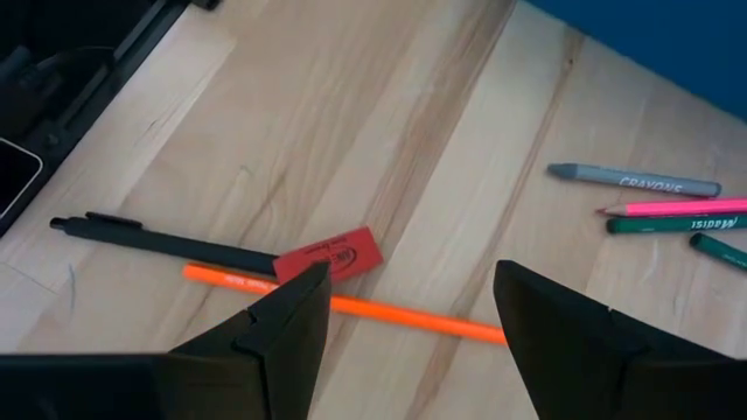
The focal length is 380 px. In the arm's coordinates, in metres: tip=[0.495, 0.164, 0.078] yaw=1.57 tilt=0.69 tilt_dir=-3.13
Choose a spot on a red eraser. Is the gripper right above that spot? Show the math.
Red eraser: pixel (348, 250)
Spot straight below the gripper: (400, 304)
Offset right in the picture ~ -0.025 m
Offset up in the picture ~ 0.025 m
Picture right, in the arm's axes = (cos(yaw), sin(yaw)) = (cos(1.57), sin(1.57)) = (0.001, 1.000)
Picture up, in the arm's axes = (-sin(yaw), cos(yaw)) = (-1.000, 0.001)
Move = offset right * picture right + offset up * picture up = -0.025 * (0.001, 1.000) + 0.025 * (-1.000, 0.001) = (-0.025, -0.025) m
Target = tip + move = (0.495, 0.164) + (-0.025, -0.025) = (0.470, 0.139) m
Distance to move = sqrt((-0.025)**2 + (-0.025)**2) = 0.035 m
Lined up (within 0.02 m)? 0.035 >= 0.02, so no
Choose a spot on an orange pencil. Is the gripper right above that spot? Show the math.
Orange pencil: pixel (346, 305)
Spot straight below the gripper: (400, 304)
Offset right in the picture ~ -0.026 m
Offset up in the picture ~ -0.001 m
Picture right, in the arm's axes = (cos(yaw), sin(yaw)) = (cos(1.57), sin(1.57)) = (0.001, 1.000)
Picture up, in the arm's axes = (-sin(yaw), cos(yaw)) = (-1.000, 0.001)
Move = offset right * picture right + offset up * picture up = -0.026 * (0.001, 1.000) + (-0.001) * (-1.000, 0.001) = (0.001, -0.026) m
Target = tip + move = (0.495, 0.164) + (0.001, -0.026) = (0.496, 0.138) m
Distance to move = sqrt(0.001**2 + (-0.026)**2) = 0.026 m
Lined up (within 0.02 m)? 0.026 >= 0.02, so no
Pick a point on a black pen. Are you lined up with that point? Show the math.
Black pen: pixel (102, 228)
Spot straight below the gripper: (400, 304)
Offset right in the picture ~ -0.149 m
Offset up in the picture ~ 0.036 m
Picture right, in the arm's axes = (cos(yaw), sin(yaw)) = (cos(1.57), sin(1.57)) = (0.001, 1.000)
Picture up, in the arm's axes = (-sin(yaw), cos(yaw)) = (-1.000, 0.001)
Move = offset right * picture right + offset up * picture up = -0.149 * (0.001, 1.000) + 0.036 * (-1.000, 0.001) = (-0.036, -0.149) m
Target = tip + move = (0.495, 0.164) + (-0.036, -0.149) = (0.459, 0.015) m
Distance to move = sqrt((-0.036)**2 + (-0.149)**2) = 0.153 m
Lined up (within 0.02 m)? 0.153 >= 0.02, so no
